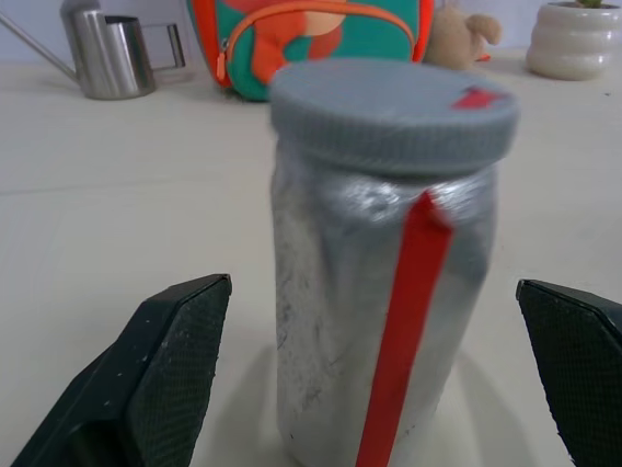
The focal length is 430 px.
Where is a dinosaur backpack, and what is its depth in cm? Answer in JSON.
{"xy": [250, 38], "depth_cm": 41.1}
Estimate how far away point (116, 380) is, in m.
0.060
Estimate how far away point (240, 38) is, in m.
0.412
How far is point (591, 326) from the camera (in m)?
0.073
